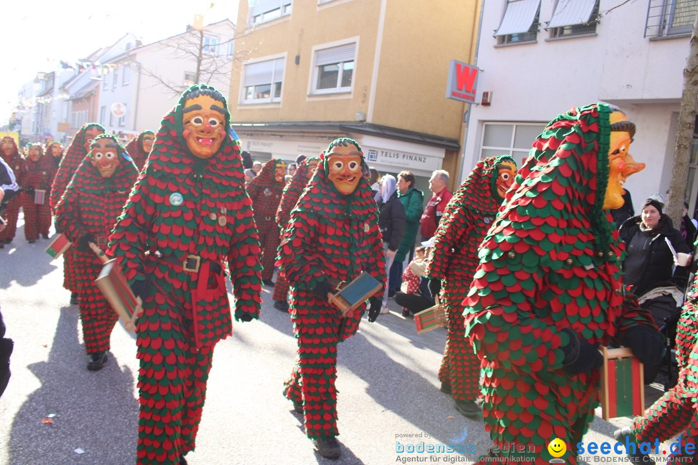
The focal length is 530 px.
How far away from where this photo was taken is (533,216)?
237 centimetres

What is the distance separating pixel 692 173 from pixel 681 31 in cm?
277

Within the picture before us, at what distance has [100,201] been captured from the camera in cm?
500

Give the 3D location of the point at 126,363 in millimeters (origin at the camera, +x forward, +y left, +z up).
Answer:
(5004, 2089, -1232)

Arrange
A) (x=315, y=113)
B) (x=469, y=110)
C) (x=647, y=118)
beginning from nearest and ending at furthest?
1. (x=647, y=118)
2. (x=469, y=110)
3. (x=315, y=113)

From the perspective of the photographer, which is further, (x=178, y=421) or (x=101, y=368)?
(x=101, y=368)

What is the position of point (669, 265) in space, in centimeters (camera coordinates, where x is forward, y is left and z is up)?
(582, -352, -36)

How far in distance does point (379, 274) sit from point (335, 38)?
14.6 meters

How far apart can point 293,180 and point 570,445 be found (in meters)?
5.42

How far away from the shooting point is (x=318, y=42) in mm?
17797

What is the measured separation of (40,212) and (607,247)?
1148 centimetres

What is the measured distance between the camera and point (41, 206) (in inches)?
436

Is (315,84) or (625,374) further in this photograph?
(315,84)

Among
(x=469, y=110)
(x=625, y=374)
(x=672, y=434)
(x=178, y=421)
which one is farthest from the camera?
(x=469, y=110)

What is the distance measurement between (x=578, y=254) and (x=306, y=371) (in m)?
2.06

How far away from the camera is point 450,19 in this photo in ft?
54.7

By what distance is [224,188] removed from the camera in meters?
3.21

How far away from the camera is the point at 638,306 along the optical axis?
8.60 feet

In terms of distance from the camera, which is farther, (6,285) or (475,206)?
(6,285)

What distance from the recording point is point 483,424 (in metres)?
4.42

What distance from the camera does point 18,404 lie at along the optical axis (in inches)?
153

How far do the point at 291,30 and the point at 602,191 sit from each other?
18448 mm

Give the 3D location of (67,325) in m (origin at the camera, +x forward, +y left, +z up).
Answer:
(5.96, 3.15, -1.04)
